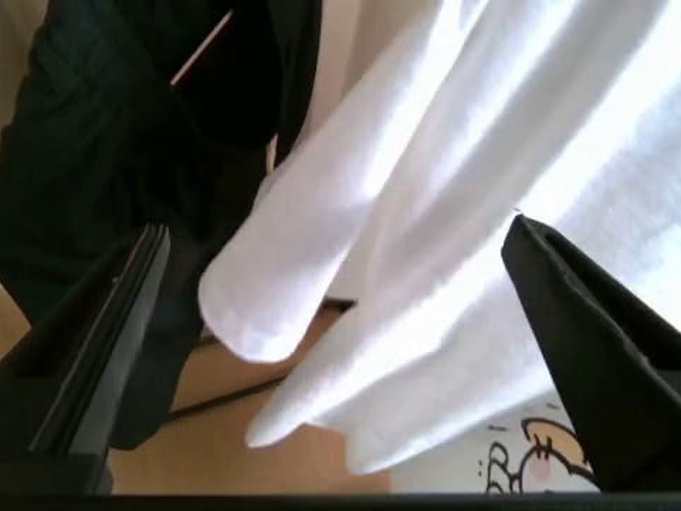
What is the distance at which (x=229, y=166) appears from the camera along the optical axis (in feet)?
1.202

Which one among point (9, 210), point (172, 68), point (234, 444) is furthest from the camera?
point (234, 444)

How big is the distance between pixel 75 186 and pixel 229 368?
1.006 metres

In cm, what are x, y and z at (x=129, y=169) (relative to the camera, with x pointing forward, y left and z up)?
(30.1, 14.4, 5.9)

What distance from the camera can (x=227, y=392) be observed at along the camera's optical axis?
3.829 ft

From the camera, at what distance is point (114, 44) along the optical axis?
0.811 ft

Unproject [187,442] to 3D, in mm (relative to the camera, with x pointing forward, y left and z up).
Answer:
(1098, 377, -461)

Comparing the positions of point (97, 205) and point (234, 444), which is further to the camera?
point (234, 444)

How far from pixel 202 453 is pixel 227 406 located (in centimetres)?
12.4

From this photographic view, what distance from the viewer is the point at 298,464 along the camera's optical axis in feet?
3.644

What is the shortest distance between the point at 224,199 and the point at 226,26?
5.44 inches

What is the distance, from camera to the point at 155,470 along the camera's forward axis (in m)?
1.059

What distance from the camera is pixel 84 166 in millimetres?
260

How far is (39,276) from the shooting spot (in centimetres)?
25.7

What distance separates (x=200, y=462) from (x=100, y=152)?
1.012 m

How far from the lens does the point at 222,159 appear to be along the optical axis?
1.158 ft

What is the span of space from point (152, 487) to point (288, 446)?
33.2cm

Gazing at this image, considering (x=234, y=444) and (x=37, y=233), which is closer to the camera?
(x=37, y=233)

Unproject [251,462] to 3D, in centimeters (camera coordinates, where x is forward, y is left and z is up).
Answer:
(109.8, 21.7, -50.4)

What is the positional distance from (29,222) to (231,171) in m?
0.164

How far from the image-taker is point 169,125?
0.304m

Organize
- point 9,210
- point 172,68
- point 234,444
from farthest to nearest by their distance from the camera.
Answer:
point 234,444
point 172,68
point 9,210
